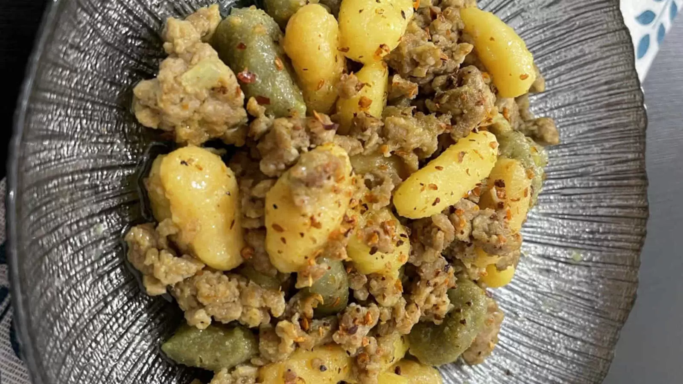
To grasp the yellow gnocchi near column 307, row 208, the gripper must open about 2.1cm.
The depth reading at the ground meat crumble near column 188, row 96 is 26.3cm.
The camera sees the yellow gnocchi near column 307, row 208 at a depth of 25.8cm.
